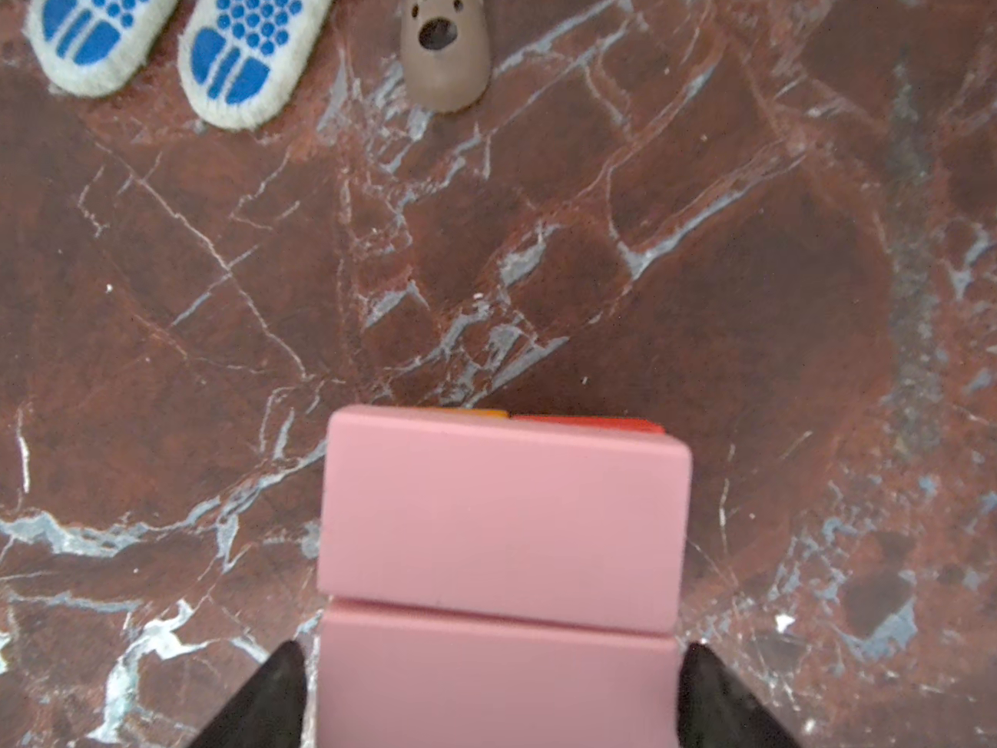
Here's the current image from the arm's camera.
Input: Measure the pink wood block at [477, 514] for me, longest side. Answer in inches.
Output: 2.3 inches
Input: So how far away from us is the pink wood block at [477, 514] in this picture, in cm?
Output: 8.6 centimetres
